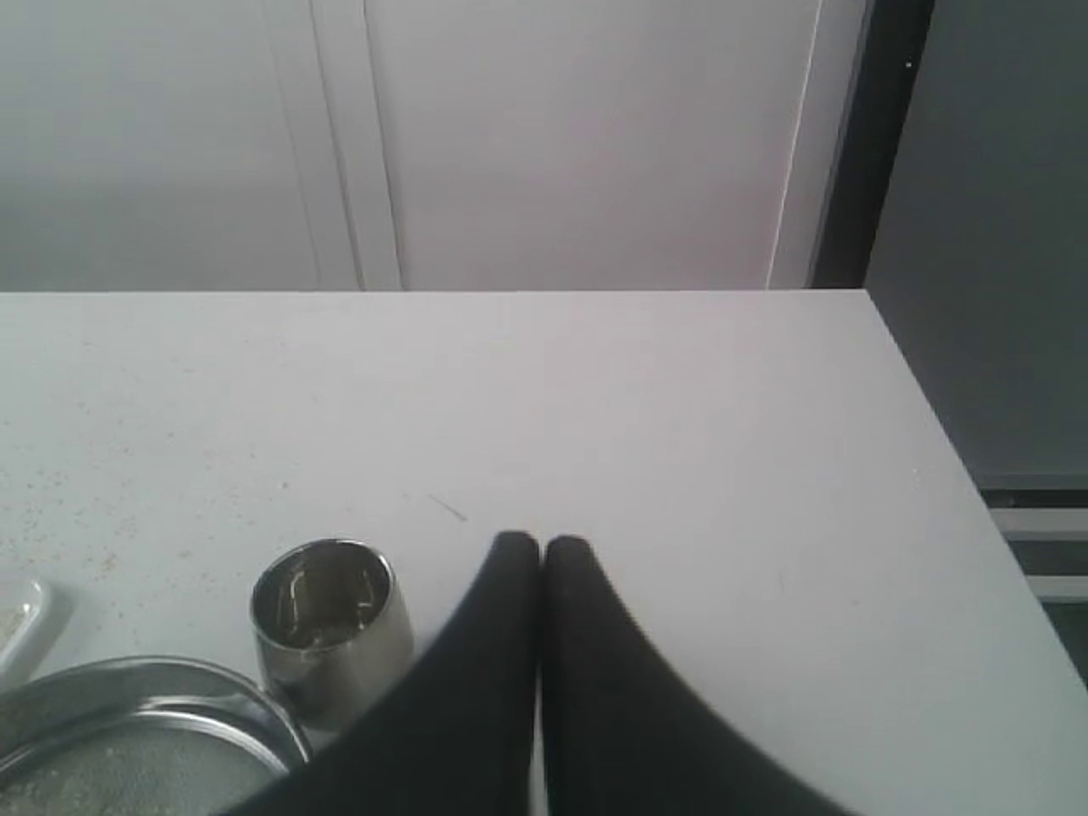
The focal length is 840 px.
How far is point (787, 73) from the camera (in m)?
1.00
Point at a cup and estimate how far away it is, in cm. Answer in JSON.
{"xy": [327, 604], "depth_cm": 46.7}
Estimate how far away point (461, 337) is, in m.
0.72
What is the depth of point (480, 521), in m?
0.55
